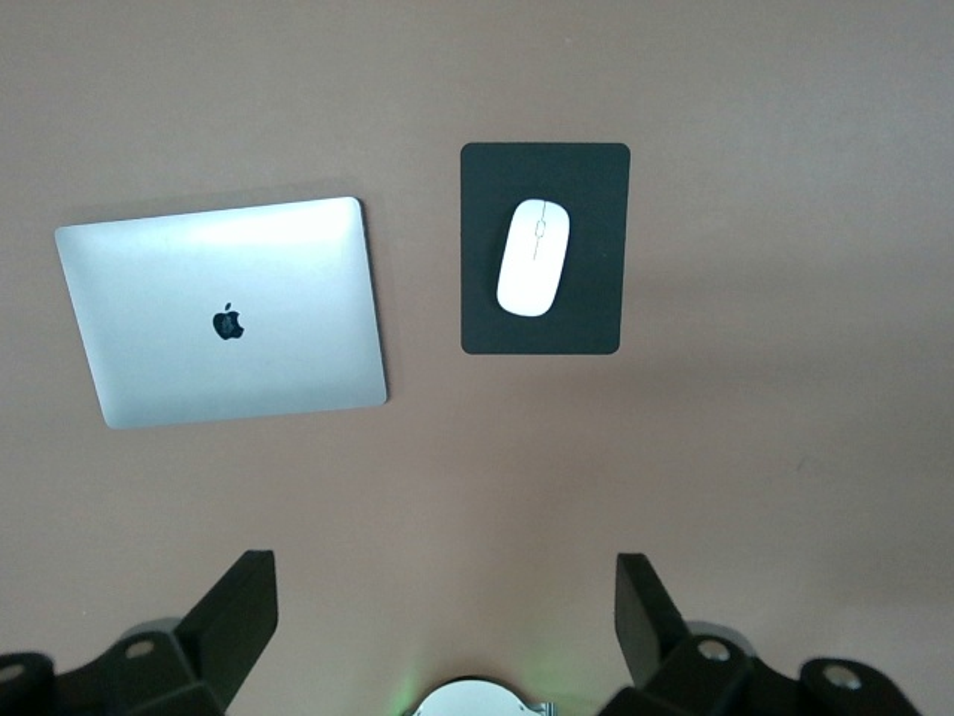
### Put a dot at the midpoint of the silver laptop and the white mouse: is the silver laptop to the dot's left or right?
Left

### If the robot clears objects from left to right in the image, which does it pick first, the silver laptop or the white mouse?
The silver laptop

